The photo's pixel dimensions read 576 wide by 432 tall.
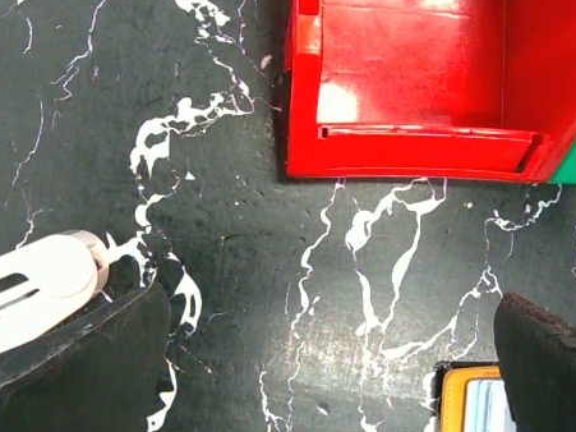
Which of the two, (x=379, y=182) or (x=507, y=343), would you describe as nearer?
(x=507, y=343)

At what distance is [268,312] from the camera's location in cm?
26.9

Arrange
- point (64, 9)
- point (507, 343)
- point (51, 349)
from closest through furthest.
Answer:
point (51, 349), point (507, 343), point (64, 9)

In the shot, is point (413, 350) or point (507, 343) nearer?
point (507, 343)

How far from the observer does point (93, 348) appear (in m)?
0.108

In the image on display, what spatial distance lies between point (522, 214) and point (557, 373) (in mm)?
189

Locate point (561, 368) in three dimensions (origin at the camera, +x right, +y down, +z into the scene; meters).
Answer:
(0.052, 0.029, 0.100)

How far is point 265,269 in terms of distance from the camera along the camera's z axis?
268mm

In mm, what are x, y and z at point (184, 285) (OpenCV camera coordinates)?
(-48, 33, 266)

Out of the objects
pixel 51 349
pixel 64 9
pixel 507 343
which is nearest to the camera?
pixel 51 349

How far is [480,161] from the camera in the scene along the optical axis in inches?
9.22

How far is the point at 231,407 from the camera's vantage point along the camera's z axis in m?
0.270

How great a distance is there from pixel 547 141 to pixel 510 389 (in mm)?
129

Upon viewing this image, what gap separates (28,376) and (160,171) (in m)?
0.181

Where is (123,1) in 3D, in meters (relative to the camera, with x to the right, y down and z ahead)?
(-0.074, -0.097, 0.261)

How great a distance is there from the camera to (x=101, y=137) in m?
0.262

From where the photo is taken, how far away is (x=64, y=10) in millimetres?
260

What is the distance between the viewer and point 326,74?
264mm

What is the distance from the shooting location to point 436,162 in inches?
9.23

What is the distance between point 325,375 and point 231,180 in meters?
0.106

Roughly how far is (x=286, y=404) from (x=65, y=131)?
16.6 centimetres

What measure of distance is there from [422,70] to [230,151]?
0.329ft

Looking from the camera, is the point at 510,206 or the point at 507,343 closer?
the point at 507,343
